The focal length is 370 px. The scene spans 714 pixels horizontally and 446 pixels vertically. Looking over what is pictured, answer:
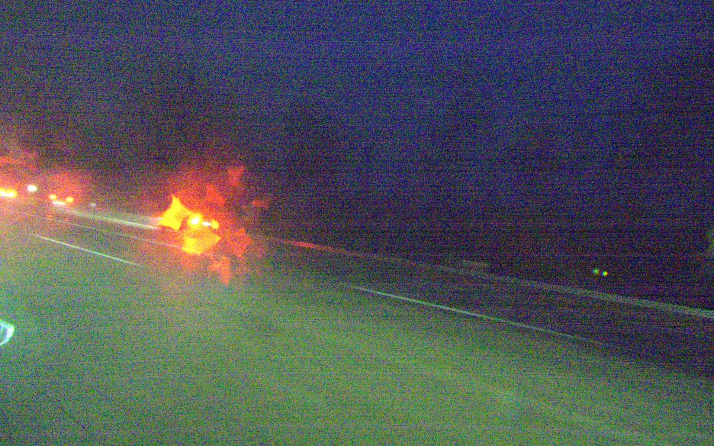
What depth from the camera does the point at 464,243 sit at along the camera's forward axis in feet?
117

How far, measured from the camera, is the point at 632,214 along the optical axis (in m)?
34.0

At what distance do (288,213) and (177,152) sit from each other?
1601cm

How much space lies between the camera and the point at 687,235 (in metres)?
26.0

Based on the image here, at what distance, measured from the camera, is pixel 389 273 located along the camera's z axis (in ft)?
63.1

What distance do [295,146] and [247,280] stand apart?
1801 inches

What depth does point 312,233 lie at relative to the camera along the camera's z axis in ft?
119

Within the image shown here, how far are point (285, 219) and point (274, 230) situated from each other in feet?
14.4

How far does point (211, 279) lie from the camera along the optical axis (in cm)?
846

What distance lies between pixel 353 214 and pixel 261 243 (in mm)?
11775

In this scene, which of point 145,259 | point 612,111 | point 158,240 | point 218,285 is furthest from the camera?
point 158,240

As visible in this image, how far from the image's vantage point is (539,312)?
37.8 feet

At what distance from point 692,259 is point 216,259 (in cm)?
3160

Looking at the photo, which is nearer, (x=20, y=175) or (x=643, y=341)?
(x=643, y=341)

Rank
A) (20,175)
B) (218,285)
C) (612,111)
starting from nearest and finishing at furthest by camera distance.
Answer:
(612,111) < (218,285) < (20,175)

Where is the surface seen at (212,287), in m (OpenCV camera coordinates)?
(-3.03, 1.08, 7.63)

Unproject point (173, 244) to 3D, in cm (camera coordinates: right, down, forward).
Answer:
(-772, 46, 1529)

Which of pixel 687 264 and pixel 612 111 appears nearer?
pixel 612 111

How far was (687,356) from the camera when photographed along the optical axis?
281 inches

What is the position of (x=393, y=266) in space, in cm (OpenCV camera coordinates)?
(224, 203, 2342)

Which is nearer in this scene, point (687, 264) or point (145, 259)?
point (145, 259)

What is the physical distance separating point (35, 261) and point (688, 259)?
117ft

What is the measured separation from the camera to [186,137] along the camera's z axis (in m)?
45.3
